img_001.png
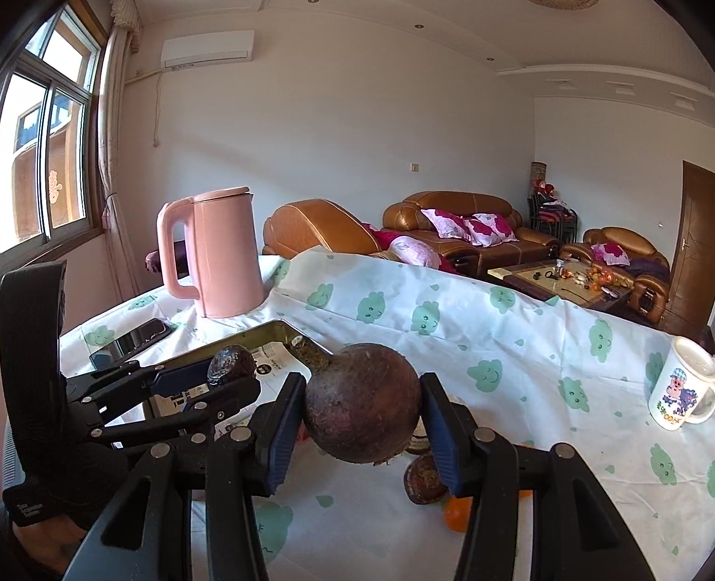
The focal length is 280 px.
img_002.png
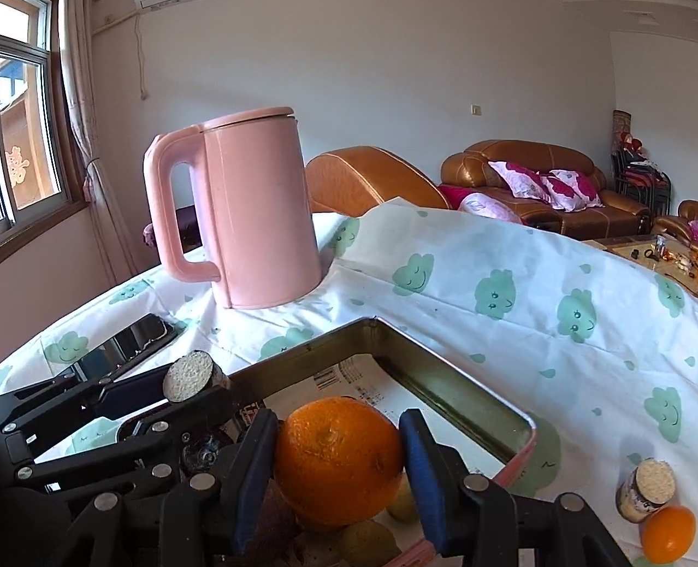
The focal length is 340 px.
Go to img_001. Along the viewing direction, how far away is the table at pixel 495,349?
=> 1.2ft
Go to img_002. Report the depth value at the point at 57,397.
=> 0.4ft
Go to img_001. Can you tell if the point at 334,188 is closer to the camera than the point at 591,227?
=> yes
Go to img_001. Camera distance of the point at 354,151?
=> 8.2ft
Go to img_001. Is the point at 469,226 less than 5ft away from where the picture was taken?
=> no
